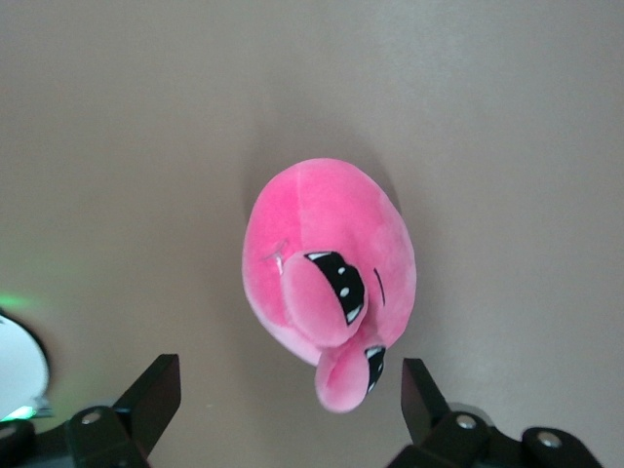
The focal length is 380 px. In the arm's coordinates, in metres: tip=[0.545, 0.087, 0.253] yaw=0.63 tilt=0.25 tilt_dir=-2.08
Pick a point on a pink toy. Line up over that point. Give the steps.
Pink toy: at (330, 267)
Where the gripper would land: (320, 325)
Offset right in the image ≈ 0.002 m
Offset up in the image ≈ 0.030 m
Image right, in the arm's axes = (cos(yaw), sin(yaw)) = (cos(0.63), sin(0.63)) = (0.808, 0.589)
Image up, in the arm's axes = (-sin(yaw), cos(yaw)) = (-0.589, 0.808)
Move = offset right · image right + offset up · image up = 0.002 · (0.808, 0.589) + 0.030 · (-0.589, 0.808) = (-0.016, 0.025) m
Goal = tip + move = (0.545, 0.087) + (-0.016, 0.025) = (0.529, 0.112) m
Distance to move = √((-0.016)² + 0.025²) = 0.030 m
Lined up to begin with (within 0.02 m)? 0.030 ≥ 0.02, so no
